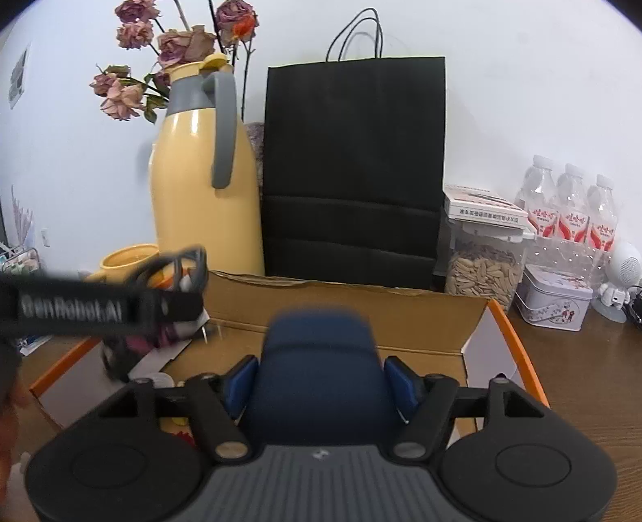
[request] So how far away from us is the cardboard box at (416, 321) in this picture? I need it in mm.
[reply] roughly 281 millimetres
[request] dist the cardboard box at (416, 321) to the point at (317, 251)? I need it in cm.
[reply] roughly 19.8 centimetres
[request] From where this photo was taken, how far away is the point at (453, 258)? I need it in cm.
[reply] roughly 36.5 centimetres
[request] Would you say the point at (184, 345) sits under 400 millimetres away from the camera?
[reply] yes
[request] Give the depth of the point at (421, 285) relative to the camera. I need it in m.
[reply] roughly 0.392 metres
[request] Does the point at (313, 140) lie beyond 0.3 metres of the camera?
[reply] yes
